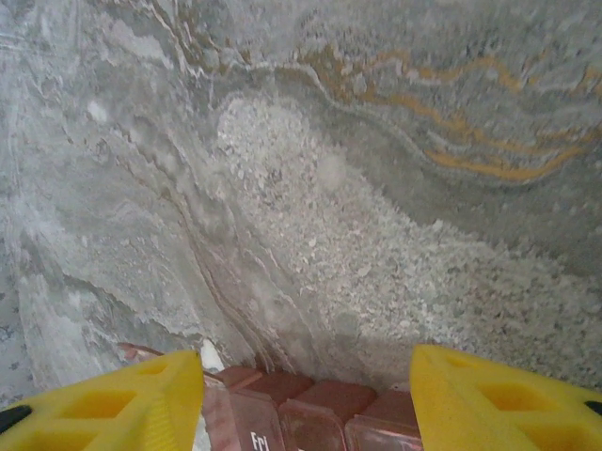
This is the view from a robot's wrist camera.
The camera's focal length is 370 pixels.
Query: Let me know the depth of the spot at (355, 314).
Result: 13 centimeters
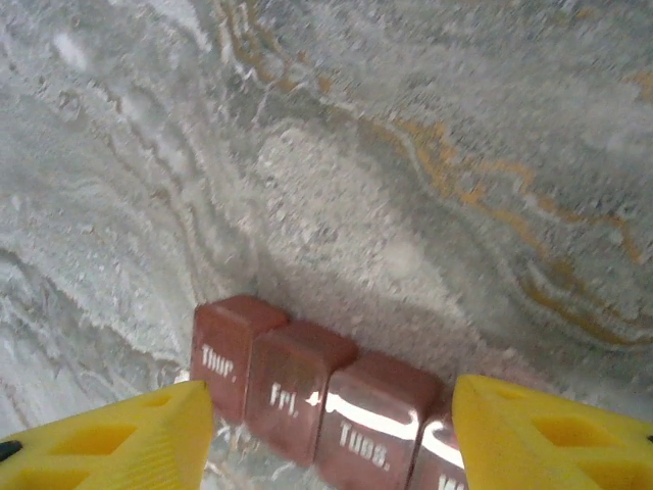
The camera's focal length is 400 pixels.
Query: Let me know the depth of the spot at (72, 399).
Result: 25 centimeters
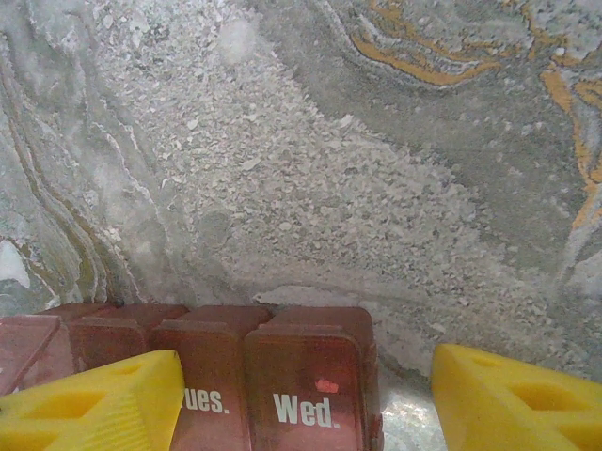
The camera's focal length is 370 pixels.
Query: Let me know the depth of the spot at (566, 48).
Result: 8 centimeters
